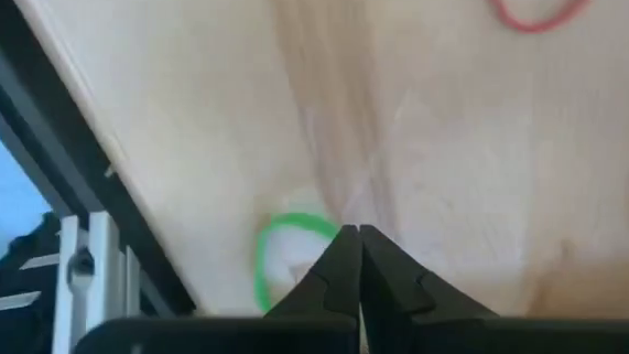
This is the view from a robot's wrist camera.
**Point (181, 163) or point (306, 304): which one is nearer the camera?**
point (306, 304)

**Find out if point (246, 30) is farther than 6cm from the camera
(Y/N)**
Y

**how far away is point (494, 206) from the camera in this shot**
about 12.5cm

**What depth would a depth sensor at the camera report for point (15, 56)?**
about 10.3cm

